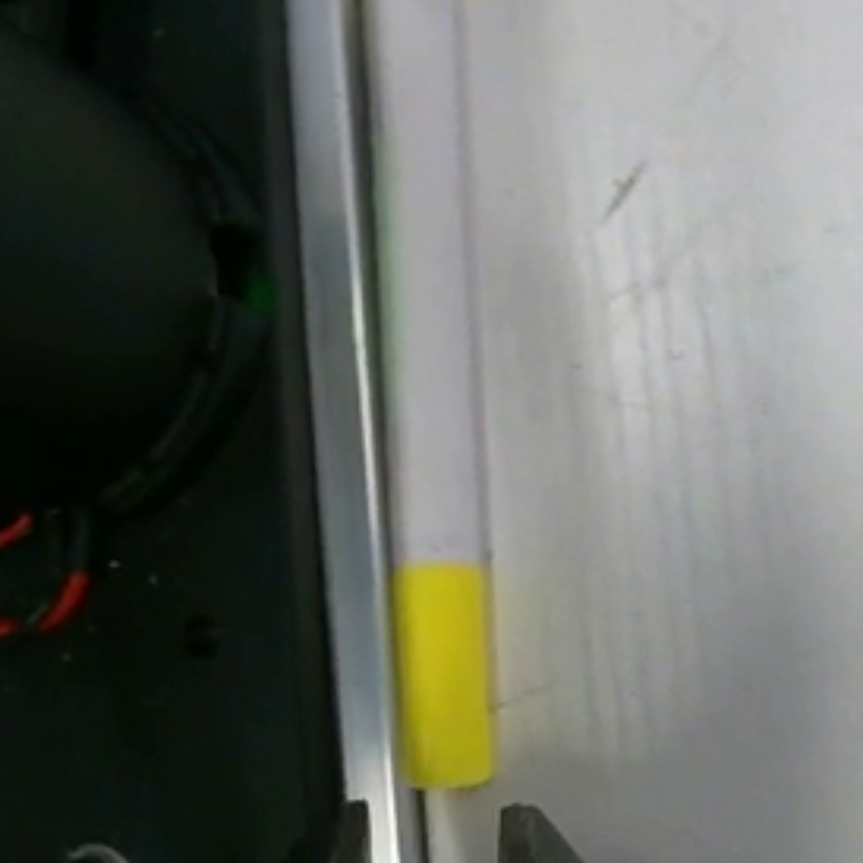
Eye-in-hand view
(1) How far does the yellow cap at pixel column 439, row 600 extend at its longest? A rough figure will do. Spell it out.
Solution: Three centimetres.
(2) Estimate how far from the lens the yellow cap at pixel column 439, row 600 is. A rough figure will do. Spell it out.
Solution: Seventeen centimetres.
